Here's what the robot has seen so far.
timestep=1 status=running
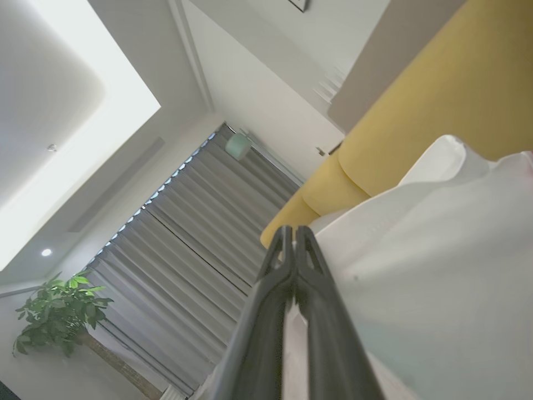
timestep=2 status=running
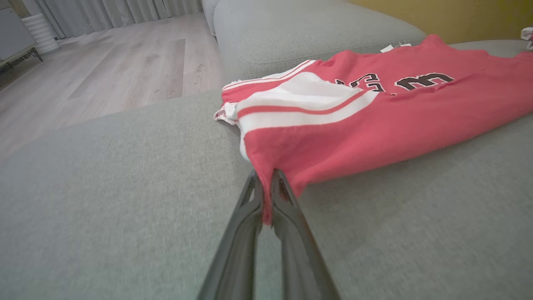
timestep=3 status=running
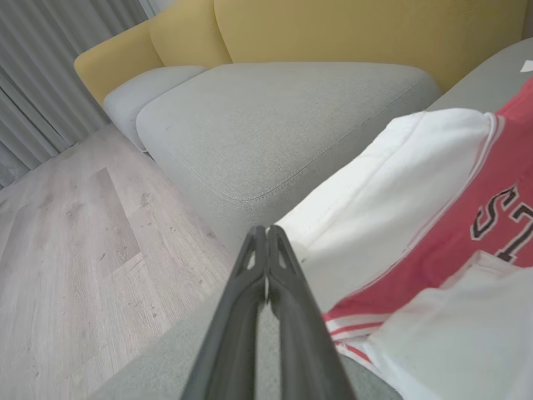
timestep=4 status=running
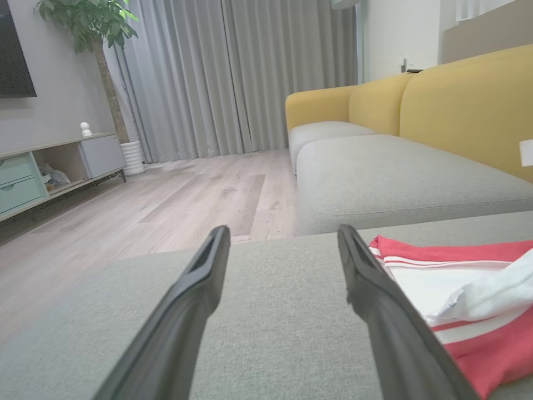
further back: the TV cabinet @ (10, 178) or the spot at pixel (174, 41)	the spot at pixel (174, 41)
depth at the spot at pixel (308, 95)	9 feet
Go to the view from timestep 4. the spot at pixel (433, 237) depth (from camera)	1 foot
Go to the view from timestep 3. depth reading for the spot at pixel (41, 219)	5 feet
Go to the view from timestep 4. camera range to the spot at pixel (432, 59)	5 feet
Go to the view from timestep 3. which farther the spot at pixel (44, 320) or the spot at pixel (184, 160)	the spot at pixel (44, 320)
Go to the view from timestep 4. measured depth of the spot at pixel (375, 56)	9 feet
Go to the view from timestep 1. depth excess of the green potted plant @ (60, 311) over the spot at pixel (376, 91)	4 feet
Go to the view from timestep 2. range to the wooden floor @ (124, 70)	5 feet
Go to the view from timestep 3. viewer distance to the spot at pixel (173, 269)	3 feet
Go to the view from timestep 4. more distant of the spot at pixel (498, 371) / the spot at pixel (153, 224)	the spot at pixel (153, 224)
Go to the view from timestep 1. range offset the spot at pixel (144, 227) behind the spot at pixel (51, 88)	5 feet
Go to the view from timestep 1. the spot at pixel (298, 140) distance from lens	8 feet
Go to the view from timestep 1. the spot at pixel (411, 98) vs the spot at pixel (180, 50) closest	the spot at pixel (411, 98)
